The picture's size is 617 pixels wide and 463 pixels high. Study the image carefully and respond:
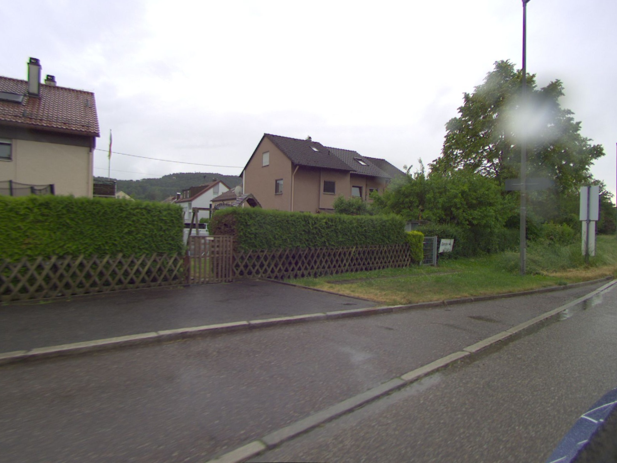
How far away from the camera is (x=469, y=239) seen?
53.3 ft

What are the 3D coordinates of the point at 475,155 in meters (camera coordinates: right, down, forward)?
(10.40, -4.57, 24.50)

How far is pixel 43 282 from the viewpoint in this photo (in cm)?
606

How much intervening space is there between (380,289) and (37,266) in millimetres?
6398

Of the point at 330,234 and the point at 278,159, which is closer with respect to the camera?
the point at 330,234

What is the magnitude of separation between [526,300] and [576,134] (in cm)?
1687

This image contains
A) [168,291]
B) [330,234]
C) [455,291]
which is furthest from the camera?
[330,234]

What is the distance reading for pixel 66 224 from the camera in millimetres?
6265

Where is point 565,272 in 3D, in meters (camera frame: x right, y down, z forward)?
(7.79, 1.19, 12.12)

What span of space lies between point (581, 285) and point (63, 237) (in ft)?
41.0

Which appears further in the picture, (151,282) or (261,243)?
(261,243)

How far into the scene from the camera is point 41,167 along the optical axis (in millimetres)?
17211

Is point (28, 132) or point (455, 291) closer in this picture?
point (455, 291)

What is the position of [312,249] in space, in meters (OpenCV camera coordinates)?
(0.08, 0.47, 10.16)

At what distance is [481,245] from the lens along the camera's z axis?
57.0ft

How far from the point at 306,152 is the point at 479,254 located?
20.1 meters

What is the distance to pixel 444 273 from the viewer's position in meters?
11.4

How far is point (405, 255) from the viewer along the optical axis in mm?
13653

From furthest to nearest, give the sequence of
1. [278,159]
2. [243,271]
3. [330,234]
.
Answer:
1. [278,159]
2. [330,234]
3. [243,271]

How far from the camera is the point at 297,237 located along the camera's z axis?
9.92 meters

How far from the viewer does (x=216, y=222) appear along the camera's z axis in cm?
921

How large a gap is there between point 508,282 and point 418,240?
3.72 metres

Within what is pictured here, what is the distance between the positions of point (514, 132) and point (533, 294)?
18.4 m
